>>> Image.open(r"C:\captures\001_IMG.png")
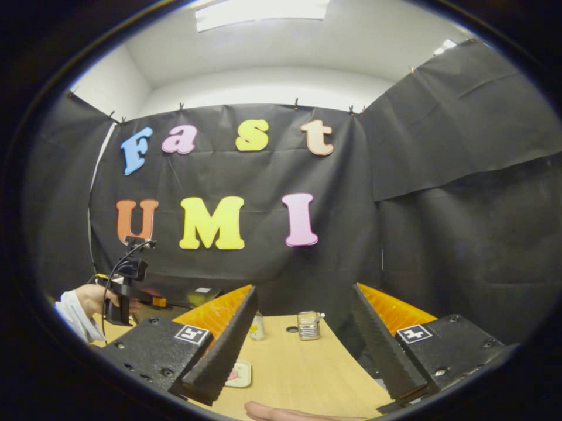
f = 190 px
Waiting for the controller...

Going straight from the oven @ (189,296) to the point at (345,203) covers 0.89 m.
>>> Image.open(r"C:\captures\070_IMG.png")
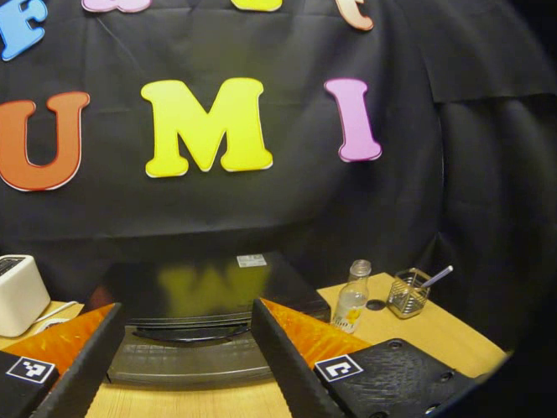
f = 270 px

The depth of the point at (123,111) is 0.56 m.
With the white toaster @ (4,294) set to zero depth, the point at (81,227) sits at 0.28 m.
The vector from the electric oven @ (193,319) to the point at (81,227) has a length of 0.51 m.
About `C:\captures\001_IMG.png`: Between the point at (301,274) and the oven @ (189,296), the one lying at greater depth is the point at (301,274).
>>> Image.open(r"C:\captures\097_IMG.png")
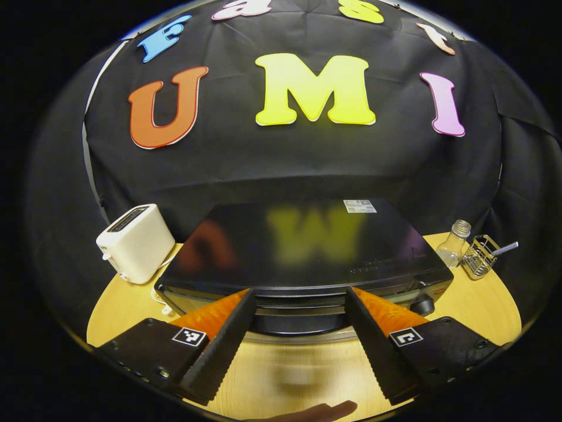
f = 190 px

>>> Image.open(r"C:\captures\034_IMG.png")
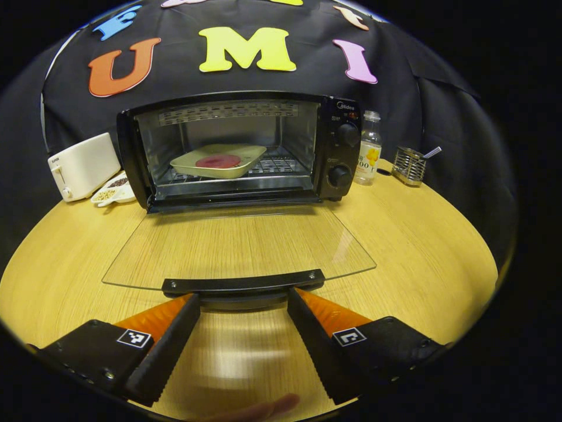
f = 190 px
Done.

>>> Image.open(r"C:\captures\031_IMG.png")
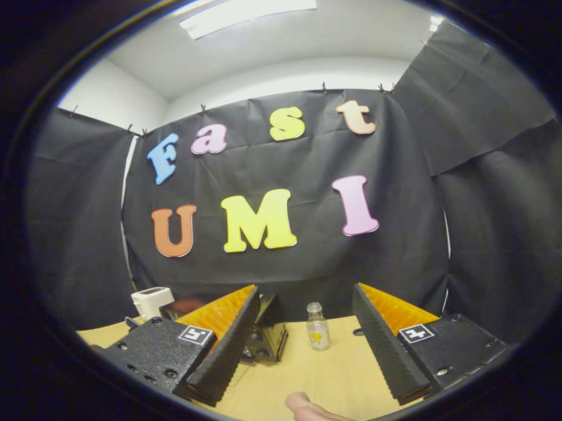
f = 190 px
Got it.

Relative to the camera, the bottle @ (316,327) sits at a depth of 0.40 m.
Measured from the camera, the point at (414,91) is 0.61 m away.
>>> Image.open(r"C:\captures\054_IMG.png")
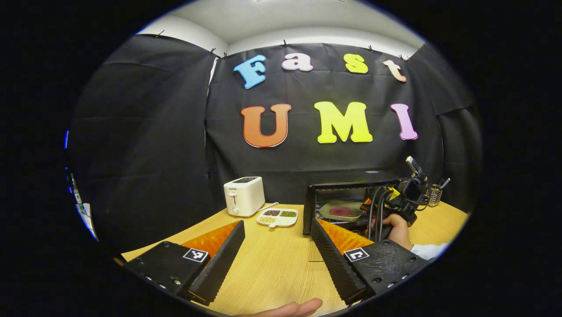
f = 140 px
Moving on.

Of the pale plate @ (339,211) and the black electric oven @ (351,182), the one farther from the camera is the pale plate.
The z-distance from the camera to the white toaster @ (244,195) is 0.52 m.
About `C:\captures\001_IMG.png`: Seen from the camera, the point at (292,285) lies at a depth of 0.88 m.
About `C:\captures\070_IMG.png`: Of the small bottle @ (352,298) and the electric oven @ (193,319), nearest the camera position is the electric oven.
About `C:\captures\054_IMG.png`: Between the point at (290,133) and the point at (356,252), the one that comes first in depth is the point at (356,252).
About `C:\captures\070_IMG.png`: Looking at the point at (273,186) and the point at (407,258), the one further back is the point at (407,258).
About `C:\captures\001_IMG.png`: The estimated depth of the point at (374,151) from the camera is 0.96 m.
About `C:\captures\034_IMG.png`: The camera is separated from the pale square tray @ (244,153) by 0.32 m.
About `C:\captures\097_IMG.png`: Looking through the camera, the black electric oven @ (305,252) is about 0.19 m away.
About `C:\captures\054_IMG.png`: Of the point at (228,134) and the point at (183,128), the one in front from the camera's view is the point at (183,128).
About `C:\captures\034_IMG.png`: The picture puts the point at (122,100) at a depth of 0.35 m.
